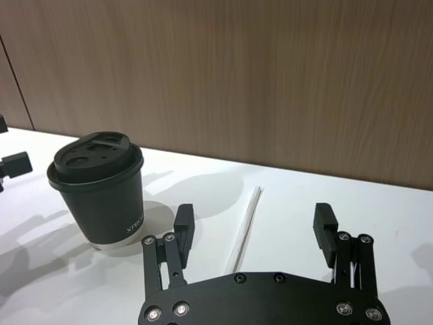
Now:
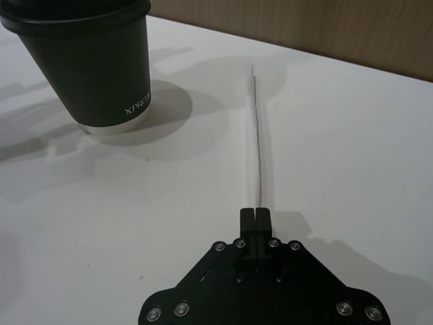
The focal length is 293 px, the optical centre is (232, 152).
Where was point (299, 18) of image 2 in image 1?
[247, 143]
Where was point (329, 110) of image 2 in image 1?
[275, 209]
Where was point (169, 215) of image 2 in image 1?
hidden
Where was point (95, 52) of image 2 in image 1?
[110, 197]
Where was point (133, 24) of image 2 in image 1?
[133, 176]
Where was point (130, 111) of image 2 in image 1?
[130, 229]
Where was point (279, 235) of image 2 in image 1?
hidden
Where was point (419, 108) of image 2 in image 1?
[339, 199]
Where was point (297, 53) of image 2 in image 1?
[250, 167]
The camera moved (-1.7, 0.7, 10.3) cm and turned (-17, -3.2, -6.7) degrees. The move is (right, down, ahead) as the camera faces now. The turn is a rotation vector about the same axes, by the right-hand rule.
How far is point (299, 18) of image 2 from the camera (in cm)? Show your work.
Match in image 1: (247, 143)
Lens distortion: small
With the camera's turn undone = (247, 143) rotated by (17, 3.2, 6.7) degrees = (271, 55)
Shift in y = 55 - 18 = 37 px
Pixels from centre = 55 - 152 = -97 px
Depth = (focal length * move down - pixels from centre * move ahead) / shift = (293 * 0.7 - (-97) * 10.3) / 37 = (205.1 - (-999.1)) / 37 = 1204.2 / 37 = 32.5 cm
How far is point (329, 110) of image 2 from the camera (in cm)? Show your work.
Match in image 1: (275, 209)
Lens distortion: small
With the camera's turn undone = (275, 209) rotated by (17, 3.2, 6.7) degrees = (289, 127)
Shift in x = 289 - 329 = -40 px
Pixels from centre = 289 - 232 = 57 px
Depth = (focal length * move right - pixels from centre * move ahead) / shift = (293 * (-1.7) - 57 * 10.3) / (-40) = (-498.1 - 587.1) / (-40) = -1085.2 / (-40) = 27.1 cm
